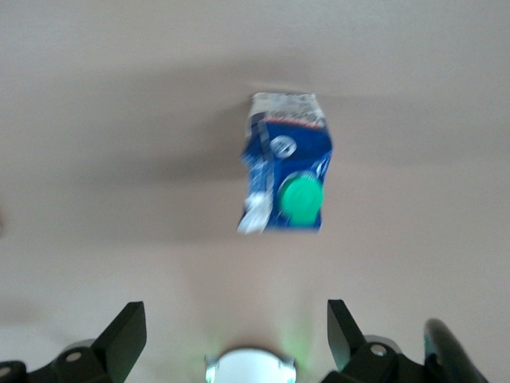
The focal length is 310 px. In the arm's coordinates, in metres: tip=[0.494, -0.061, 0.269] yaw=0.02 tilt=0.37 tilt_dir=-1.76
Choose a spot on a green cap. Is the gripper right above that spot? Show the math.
Green cap: at (300, 195)
Spot straight below the gripper: (250, 220)
Error right in the image ≈ 0.037 m
Error up in the image ≈ 0.021 m
Image right, in the arm's axes = (cos(yaw), sin(yaw)) = (cos(0.02), sin(0.02)) = (1.000, 0.020)
Image up, in the arm's axes = (-sin(yaw), cos(yaw)) = (-0.020, 1.000)
Move = error right × image right + error up × image up = 0.037 × (1.000, 0.020) + 0.021 × (-0.020, 1.000) = (0.037, 0.022) m
New position = tip + move = (0.494, -0.061) + (0.037, 0.022) = (0.531, -0.039) m
Length of the move = √(0.037² + 0.022²) = 0.043 m
Lined up (within 0.02 m)? 0.043 ≥ 0.02, so no
